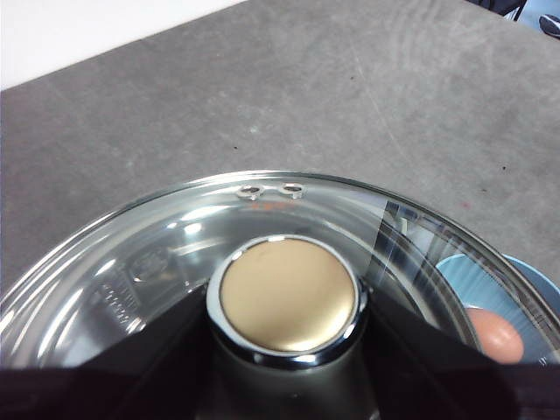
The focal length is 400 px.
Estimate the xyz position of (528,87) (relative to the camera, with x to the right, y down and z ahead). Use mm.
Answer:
(357, -181, 588)

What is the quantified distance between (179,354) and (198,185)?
10.9cm

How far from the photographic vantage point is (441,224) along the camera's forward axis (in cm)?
17.9

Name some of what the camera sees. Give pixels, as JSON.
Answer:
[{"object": "egg", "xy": [495, 338]}]

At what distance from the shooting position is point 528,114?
547mm

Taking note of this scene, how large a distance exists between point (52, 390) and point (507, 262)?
166 mm

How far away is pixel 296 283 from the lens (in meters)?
0.103

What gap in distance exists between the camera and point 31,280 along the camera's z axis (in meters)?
0.153

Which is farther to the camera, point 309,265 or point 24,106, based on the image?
point 24,106

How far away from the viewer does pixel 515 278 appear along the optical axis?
16.2cm

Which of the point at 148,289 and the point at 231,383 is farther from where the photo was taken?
the point at 148,289

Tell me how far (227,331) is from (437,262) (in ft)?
0.361

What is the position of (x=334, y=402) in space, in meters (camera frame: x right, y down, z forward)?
(0.012, 0.050, 0.103)

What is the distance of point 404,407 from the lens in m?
0.089

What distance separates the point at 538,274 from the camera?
323mm

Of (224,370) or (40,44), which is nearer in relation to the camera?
(224,370)

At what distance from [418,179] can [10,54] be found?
1.794 feet

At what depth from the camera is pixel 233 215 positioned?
18.2 cm
